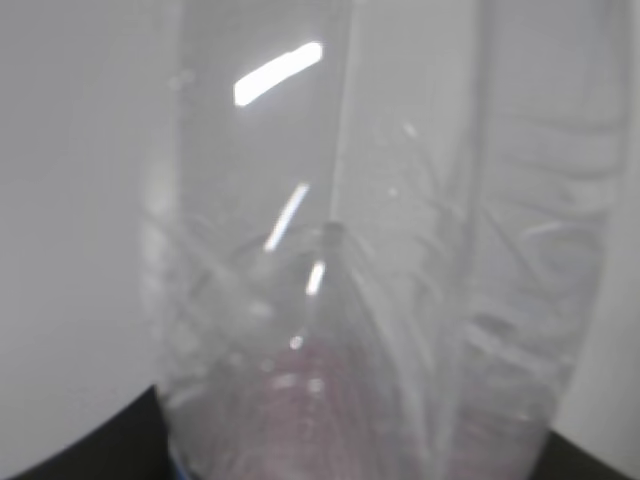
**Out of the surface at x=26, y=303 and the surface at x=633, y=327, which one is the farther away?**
the surface at x=26, y=303

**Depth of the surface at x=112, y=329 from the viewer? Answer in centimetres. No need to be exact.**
~34 cm

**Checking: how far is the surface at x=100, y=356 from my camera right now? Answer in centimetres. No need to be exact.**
~34 cm

